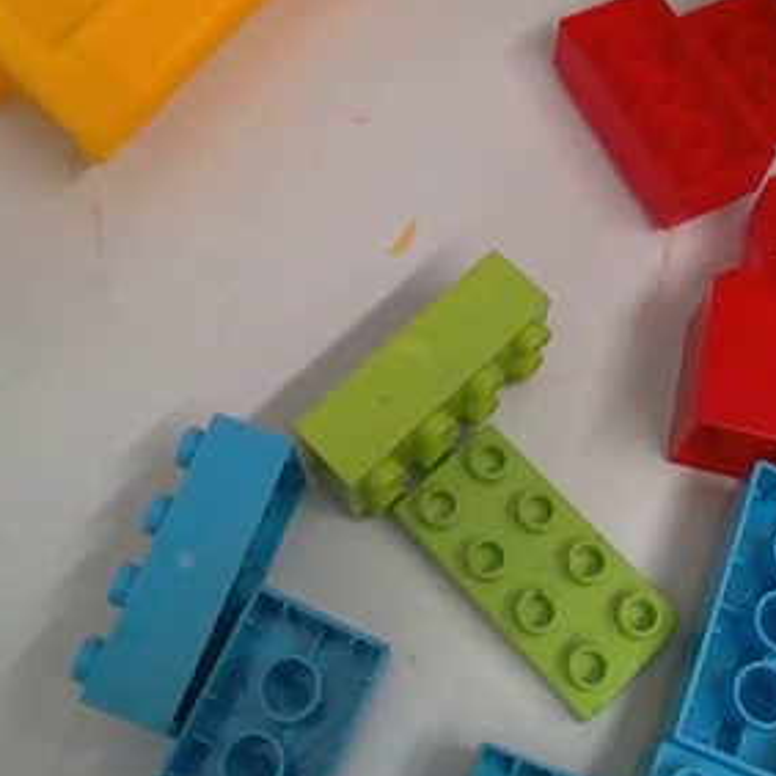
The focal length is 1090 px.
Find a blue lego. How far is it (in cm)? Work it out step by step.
Position in the image: (218, 532)
Edge pixels: (121, 716), (261, 430)
Size in the image = sqrt((261 - 121)**2 + (716 - 430)**2) = 318 px
Physical size ~ 6.2 cm
Depth = focal length * physical size / size in the image = 1090 * 6.2 / 318 = 21.3 cm
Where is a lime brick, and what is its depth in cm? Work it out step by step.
Position in the image: (554, 587)
Edge pixels: (438, 470), (636, 672)
Size in the image = sqrt((636 - 438)**2 + (672 - 470)**2) = 283 px
Physical size ~ 6.3 cm
Depth = focal length * physical size / size in the image = 1090 * 6.3 / 283 = 24.3 cm
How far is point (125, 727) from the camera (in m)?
0.236
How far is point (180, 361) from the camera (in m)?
0.276
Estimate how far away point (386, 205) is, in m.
0.300
